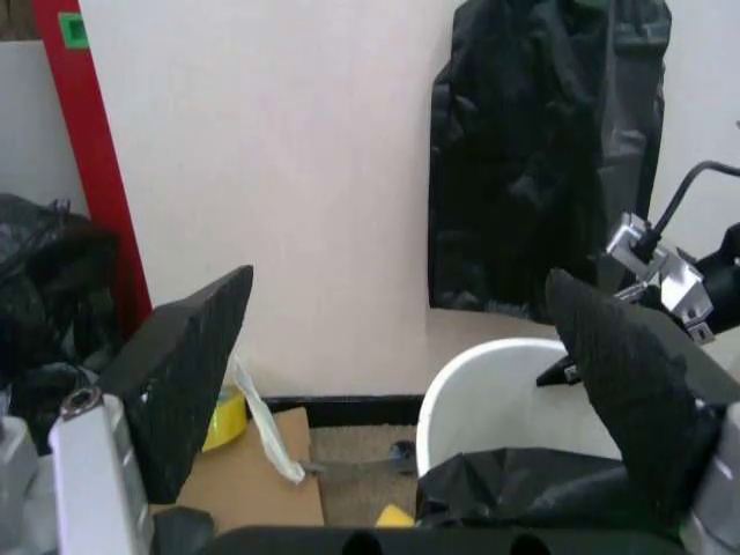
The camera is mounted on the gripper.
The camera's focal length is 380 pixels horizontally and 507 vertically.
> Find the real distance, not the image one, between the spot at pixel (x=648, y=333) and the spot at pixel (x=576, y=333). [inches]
0.9 in
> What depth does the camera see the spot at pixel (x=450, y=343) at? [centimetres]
63.8 cm
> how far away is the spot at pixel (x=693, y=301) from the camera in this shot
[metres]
0.293 m
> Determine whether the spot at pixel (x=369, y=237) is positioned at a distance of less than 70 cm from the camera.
yes
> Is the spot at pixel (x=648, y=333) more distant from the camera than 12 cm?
no
